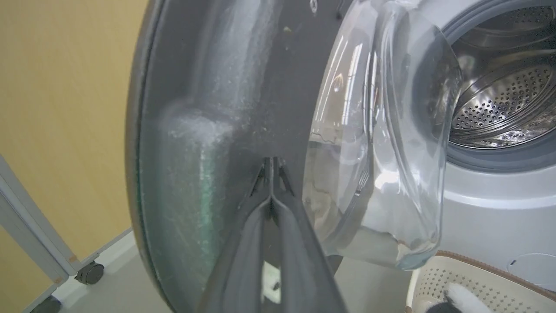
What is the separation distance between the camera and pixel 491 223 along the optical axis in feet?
1.485

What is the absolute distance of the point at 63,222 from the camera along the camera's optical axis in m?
0.568

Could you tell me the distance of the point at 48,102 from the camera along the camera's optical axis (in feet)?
1.579

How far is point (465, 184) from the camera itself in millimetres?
457

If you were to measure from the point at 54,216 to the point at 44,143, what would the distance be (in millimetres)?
208

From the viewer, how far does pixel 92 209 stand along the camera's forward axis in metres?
0.622

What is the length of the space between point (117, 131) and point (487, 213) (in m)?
0.984

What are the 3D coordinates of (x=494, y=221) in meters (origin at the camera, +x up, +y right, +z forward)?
(-0.156, 0.493, 0.446)

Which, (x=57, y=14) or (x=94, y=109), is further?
(x=94, y=109)

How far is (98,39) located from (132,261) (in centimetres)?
67.6

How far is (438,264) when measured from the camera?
454mm

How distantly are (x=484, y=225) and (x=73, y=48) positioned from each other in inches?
41.41

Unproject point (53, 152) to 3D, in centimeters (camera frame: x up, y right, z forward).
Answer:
(-0.4, -56.1, 51.4)

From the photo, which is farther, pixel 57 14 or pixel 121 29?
pixel 121 29

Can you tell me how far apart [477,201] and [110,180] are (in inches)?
38.67

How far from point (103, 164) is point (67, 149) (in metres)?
0.099

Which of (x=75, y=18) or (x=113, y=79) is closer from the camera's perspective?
(x=75, y=18)

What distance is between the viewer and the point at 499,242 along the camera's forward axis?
461 millimetres

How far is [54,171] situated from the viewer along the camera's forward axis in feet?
1.728

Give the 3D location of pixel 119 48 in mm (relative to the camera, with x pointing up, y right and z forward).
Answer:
(281, -420, 561)

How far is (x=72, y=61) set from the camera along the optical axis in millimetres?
491
